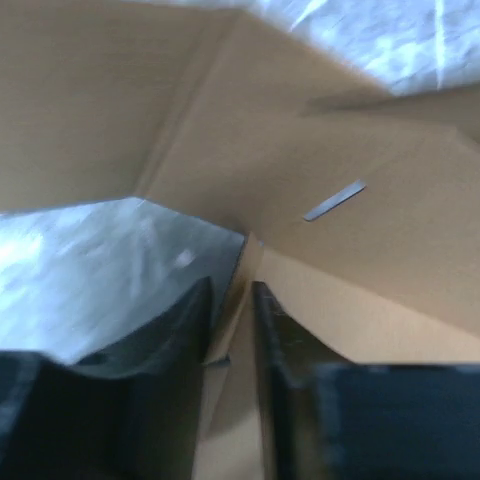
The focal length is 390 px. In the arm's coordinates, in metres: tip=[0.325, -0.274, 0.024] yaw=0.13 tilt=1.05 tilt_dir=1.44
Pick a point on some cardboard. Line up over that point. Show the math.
Cardboard: pixel (200, 112)
Spot straight below the gripper: (227, 288)
Error right in the picture ≈ -0.025 m
Error up in the picture ≈ 0.051 m
Picture right, in the arm's axes = (cos(yaw), sin(yaw)) = (cos(0.13), sin(0.13)) = (0.992, 0.130)
Picture up, in the arm's axes = (-sin(yaw), cos(yaw)) = (-0.130, 0.992)
Move = error right × picture right + error up × picture up = -0.025 × (0.992, 0.130) + 0.051 × (-0.130, 0.992) = (-0.031, 0.047) m
Target = tip + move = (0.325, -0.274) + (-0.031, 0.047) = (0.294, -0.227) m
Length of the move = √((-0.031)² + 0.047²) = 0.056 m
Lined up already (within 0.02 m)? 0.056 ≥ 0.02, so no
